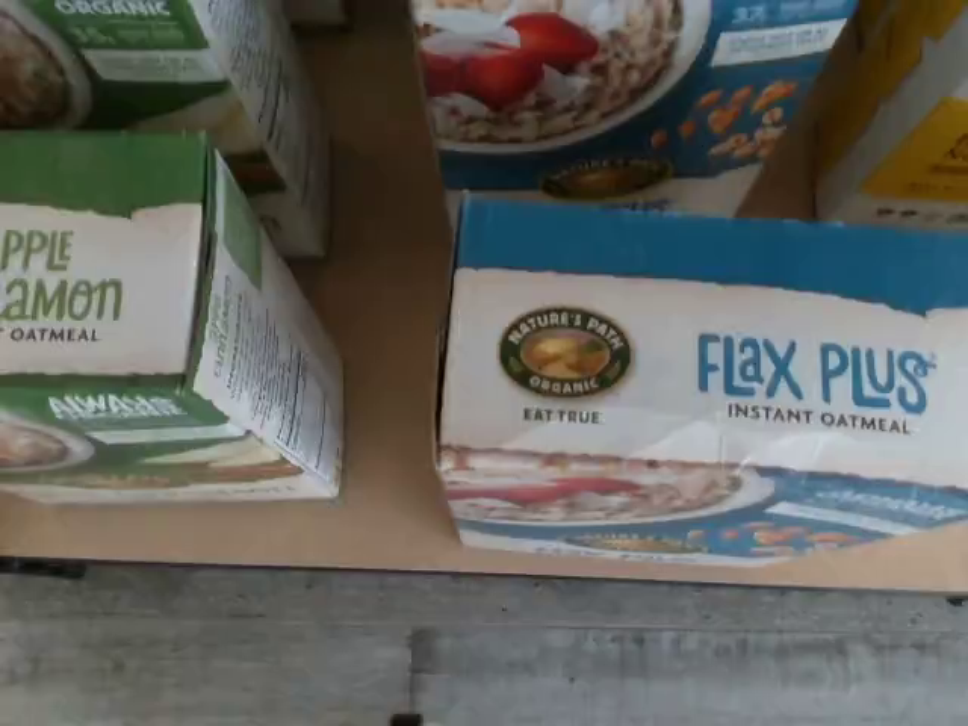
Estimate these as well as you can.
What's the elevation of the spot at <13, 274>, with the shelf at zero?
202 mm
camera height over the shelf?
403 mm
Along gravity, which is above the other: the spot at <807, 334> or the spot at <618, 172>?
the spot at <807, 334>
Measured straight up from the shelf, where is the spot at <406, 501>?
0 mm
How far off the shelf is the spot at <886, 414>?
207 mm
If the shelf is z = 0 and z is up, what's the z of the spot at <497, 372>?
205 mm
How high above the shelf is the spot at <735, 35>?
164 mm
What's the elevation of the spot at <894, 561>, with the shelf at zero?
0 mm
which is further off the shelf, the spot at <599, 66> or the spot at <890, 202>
the spot at <599, 66>
